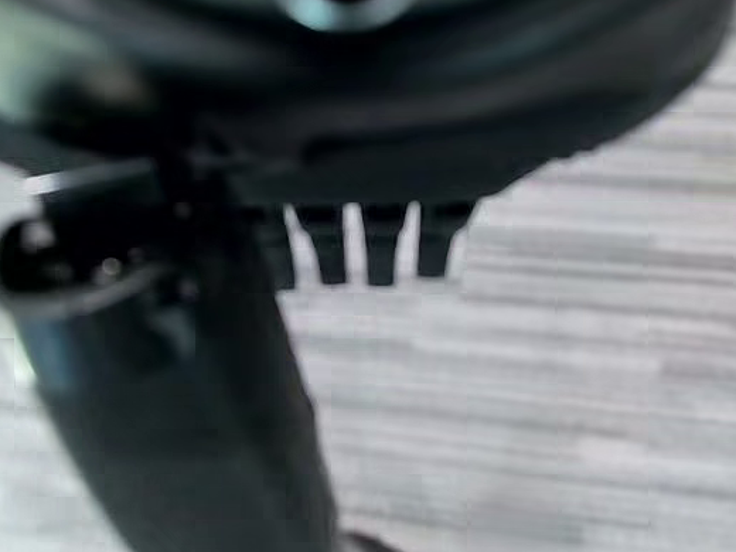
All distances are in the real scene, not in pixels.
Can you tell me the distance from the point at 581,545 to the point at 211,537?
593 mm

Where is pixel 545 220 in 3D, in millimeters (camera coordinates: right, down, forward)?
(270, -85, 645)

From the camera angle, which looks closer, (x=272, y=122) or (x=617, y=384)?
(x=272, y=122)

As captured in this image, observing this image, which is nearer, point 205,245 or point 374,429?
point 205,245

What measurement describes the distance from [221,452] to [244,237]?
34mm

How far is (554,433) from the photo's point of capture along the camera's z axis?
1.812 feet

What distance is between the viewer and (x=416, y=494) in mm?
544

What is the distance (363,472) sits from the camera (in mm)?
561

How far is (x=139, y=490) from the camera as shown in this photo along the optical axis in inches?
2.66

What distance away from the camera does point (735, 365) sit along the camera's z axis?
551 millimetres

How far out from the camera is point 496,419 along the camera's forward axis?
0.564 meters

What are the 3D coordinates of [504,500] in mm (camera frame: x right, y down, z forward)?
(173, 284, 532)

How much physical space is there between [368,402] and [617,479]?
1.080 ft

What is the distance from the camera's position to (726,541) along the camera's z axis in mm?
492

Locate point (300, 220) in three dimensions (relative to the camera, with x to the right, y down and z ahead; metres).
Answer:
(-0.019, -0.015, 0.119)

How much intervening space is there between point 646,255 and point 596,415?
24.3 cm

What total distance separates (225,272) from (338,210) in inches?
2.19

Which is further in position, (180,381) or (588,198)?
(588,198)

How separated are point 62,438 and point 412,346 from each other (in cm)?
56.1

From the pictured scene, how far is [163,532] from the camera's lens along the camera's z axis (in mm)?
72

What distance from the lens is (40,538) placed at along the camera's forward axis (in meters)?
0.602
